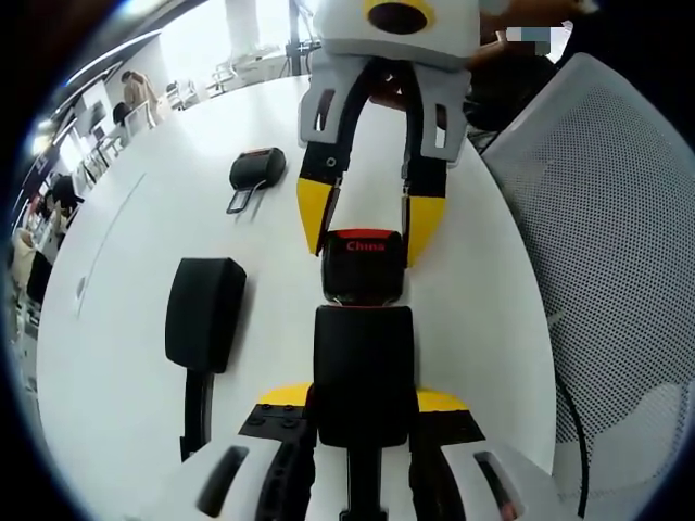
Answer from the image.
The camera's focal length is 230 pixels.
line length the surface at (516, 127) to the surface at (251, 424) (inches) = 13
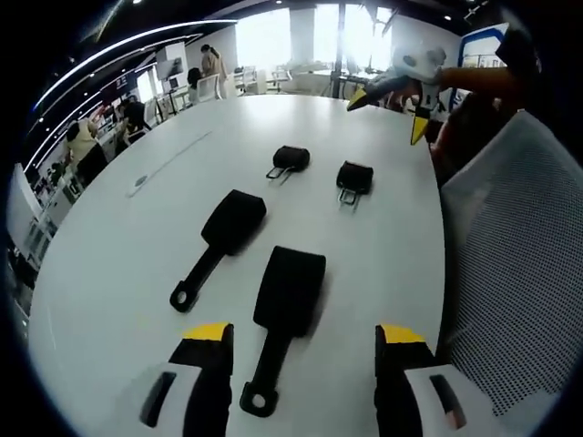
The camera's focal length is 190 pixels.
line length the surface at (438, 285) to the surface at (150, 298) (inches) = 13
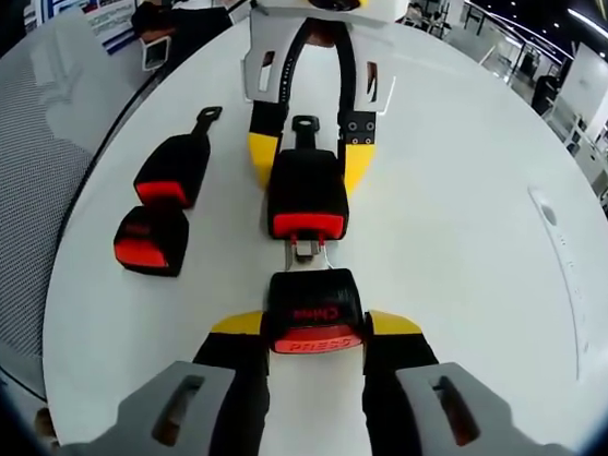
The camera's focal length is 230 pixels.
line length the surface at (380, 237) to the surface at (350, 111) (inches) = 4
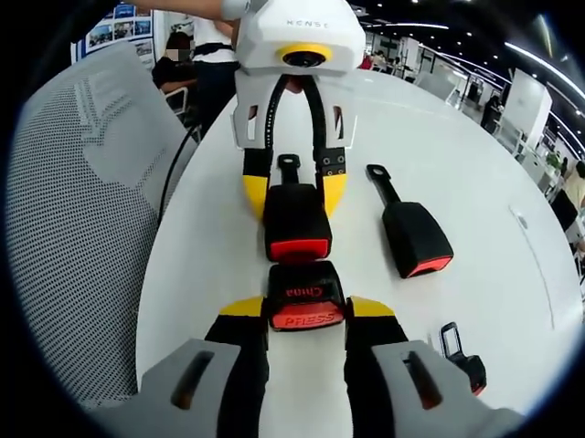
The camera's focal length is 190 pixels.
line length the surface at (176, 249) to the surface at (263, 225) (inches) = 4
